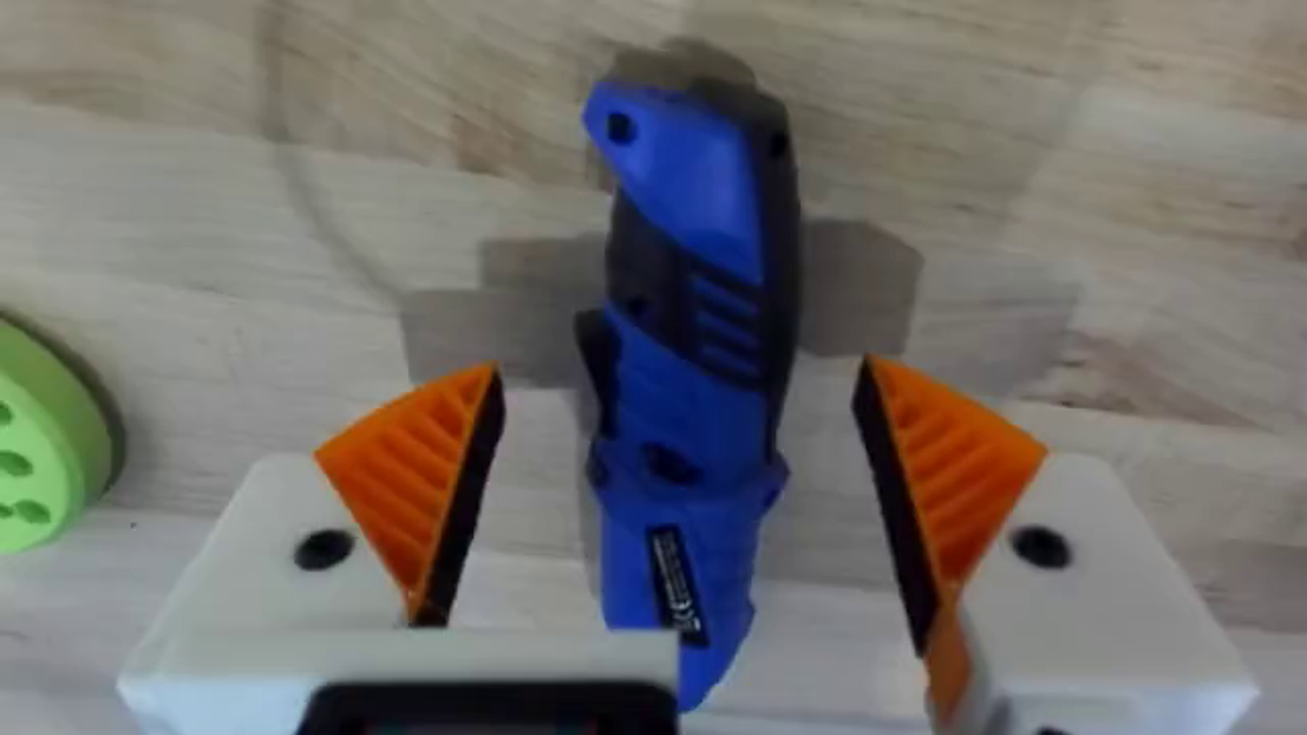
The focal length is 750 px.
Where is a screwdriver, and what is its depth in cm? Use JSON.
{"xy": [695, 225], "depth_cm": 15.9}
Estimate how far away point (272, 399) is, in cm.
22.6
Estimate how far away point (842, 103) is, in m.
0.18
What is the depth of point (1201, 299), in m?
0.21
